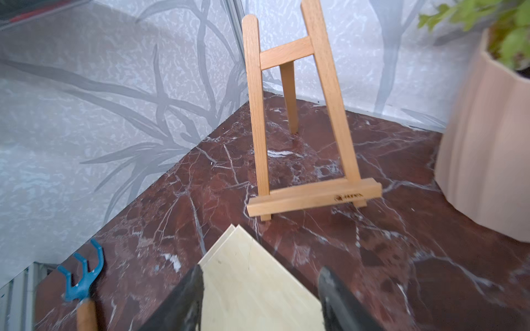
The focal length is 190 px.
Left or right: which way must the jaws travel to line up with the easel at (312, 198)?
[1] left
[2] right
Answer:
2
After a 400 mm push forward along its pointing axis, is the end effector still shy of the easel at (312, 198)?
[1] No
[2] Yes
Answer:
1
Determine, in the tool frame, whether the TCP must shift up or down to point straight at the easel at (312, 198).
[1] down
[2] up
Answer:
1
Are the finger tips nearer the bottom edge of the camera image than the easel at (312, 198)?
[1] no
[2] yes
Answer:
2
